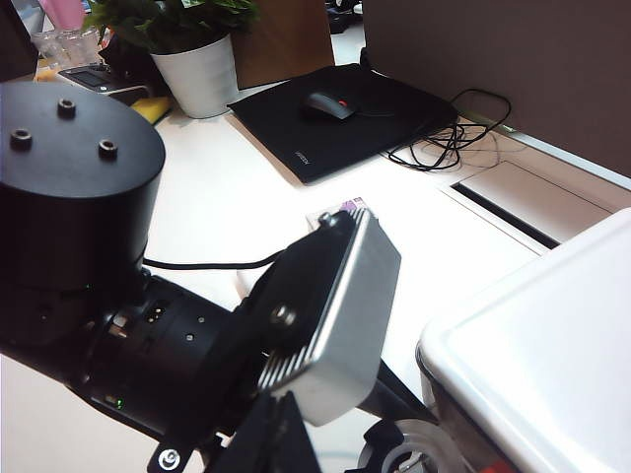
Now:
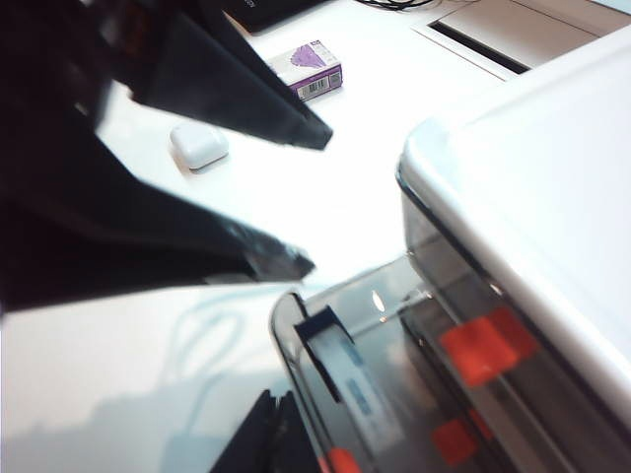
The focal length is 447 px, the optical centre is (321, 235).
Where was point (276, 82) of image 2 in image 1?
moved
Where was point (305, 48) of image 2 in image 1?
[349, 204]
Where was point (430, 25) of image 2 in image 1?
[452, 186]
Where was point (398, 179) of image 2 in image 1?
[417, 360]
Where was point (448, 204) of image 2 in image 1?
[452, 387]
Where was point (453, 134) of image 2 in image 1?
[457, 333]
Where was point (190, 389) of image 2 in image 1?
out of view
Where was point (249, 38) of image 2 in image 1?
[303, 188]
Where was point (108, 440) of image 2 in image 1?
out of view
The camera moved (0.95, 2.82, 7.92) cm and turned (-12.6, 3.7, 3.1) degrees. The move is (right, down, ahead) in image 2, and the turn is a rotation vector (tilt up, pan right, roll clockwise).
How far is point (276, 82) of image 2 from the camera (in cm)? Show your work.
Same point in image 1: it moved, so can't triangulate
Depth ≈ 16.5 cm
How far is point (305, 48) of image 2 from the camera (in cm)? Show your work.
Same point in image 1: (349, 204)
Lens distortion: small
Without the rotation = (349, 204) rotated by (12.6, -3.7, -3.1) degrees = (316, 101)
Parallax in y = 101 − 48 = 53 px
Pixels from centre = 101 − 235 = -134 px
Depth = (focal length × move down − pixels from centre × move ahead) / parallax = (447 × 2.82 − (-134) × 7.92) / 53 = (1260.54 − (-1061.28)) / 53 = 2321.82 / 53 = 43.8 cm
